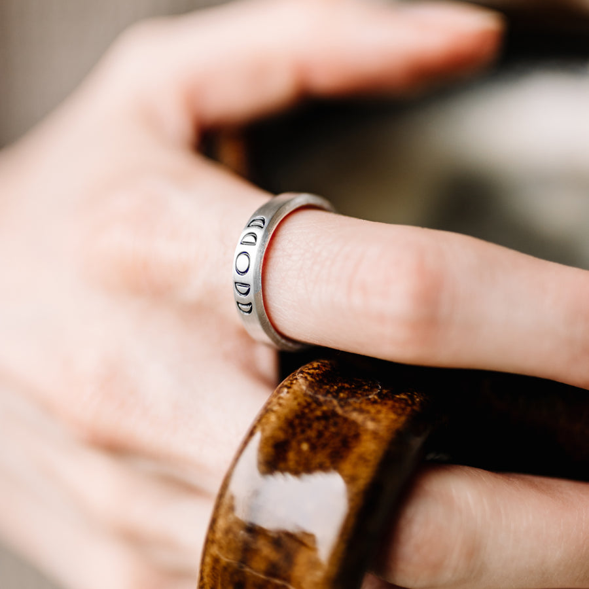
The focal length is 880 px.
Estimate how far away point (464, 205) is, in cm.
14.0
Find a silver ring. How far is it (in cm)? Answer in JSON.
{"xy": [255, 262], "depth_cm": 11.0}
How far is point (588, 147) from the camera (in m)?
0.14
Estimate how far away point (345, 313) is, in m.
0.11
